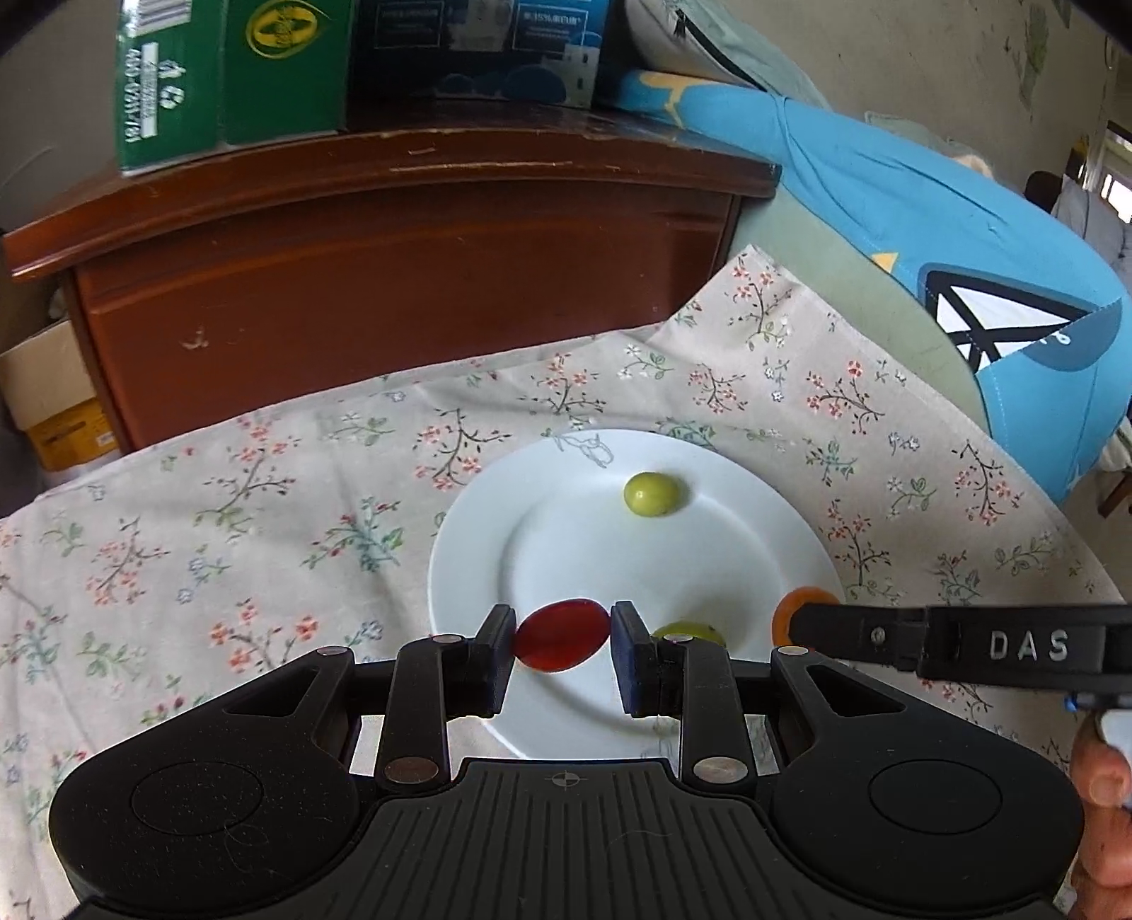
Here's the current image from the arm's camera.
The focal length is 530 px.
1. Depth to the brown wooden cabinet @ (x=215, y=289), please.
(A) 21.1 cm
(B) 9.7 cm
(A) 21.1 cm
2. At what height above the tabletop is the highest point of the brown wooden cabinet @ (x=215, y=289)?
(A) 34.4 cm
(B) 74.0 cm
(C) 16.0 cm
(C) 16.0 cm
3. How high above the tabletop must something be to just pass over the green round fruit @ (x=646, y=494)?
2.2 cm
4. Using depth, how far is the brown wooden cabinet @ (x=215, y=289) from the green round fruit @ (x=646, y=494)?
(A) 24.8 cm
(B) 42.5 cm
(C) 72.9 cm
(A) 24.8 cm
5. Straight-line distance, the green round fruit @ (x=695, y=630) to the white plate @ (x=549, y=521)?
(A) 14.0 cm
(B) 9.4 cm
(B) 9.4 cm
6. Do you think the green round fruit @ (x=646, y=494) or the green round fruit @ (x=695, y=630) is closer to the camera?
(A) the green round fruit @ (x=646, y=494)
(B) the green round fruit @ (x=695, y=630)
(B) the green round fruit @ (x=695, y=630)
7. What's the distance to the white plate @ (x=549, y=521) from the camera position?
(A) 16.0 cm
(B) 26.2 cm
(B) 26.2 cm
